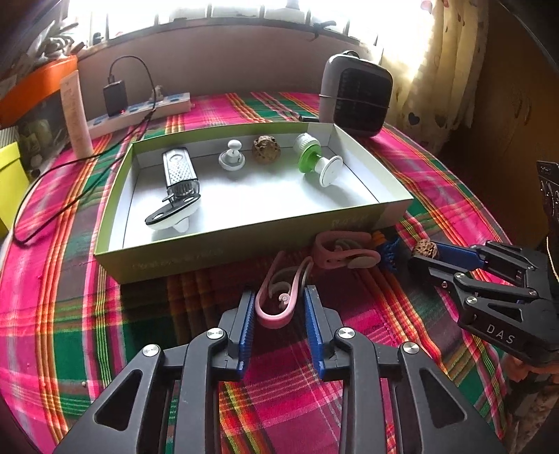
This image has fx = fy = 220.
> 1 centimetre of clearance, enough for the walnut at (266,150)? (yes/no)
No.
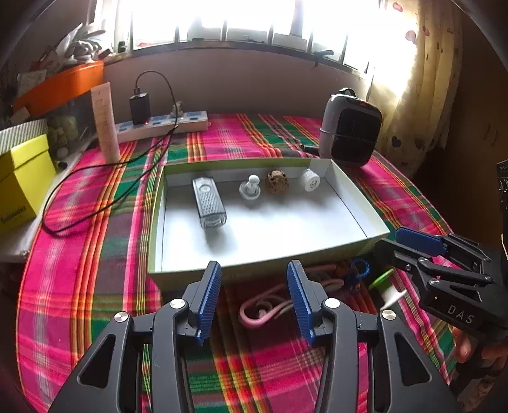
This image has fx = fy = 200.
> 1.3 centimetres of clearance, enough for the brown wrinkled walnut? (yes/no)
No.
